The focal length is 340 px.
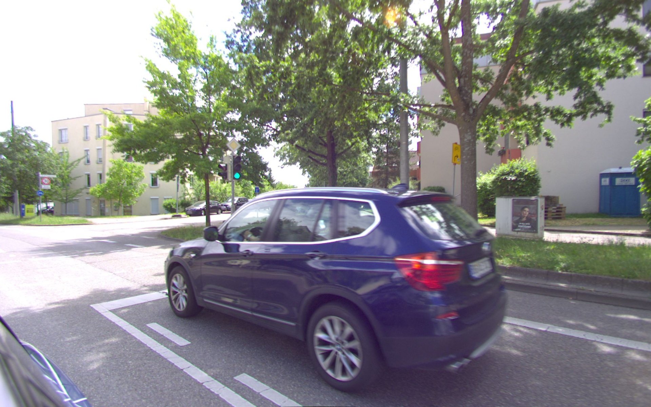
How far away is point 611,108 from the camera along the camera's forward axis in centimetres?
886

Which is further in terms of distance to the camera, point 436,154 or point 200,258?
point 436,154

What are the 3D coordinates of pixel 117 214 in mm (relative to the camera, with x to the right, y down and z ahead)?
(-20811, 1172, 34705)

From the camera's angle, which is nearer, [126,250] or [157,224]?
[126,250]

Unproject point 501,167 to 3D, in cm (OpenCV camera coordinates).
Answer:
(1372, -261, 2569)

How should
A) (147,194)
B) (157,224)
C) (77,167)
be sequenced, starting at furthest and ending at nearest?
(147,194)
(77,167)
(157,224)

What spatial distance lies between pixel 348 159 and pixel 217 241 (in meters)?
17.6

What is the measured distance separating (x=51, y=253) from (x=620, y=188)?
75.3ft

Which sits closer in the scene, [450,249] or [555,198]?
[450,249]

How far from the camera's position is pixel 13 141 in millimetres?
29785

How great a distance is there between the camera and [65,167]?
124ft

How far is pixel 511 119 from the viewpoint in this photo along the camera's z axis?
37.0 ft

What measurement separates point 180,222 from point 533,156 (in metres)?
25.6

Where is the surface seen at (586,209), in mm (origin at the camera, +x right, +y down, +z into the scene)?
(13303, 351, 16897)

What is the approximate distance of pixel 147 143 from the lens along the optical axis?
1468cm

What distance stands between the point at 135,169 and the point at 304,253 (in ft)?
104

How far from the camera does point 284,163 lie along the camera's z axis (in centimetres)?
4508

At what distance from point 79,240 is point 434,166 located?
2392 centimetres

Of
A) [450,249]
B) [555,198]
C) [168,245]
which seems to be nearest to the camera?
[450,249]

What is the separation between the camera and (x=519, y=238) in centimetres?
204

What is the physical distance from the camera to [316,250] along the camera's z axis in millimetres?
9491

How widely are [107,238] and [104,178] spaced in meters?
26.6

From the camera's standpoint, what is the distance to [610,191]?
15387 mm
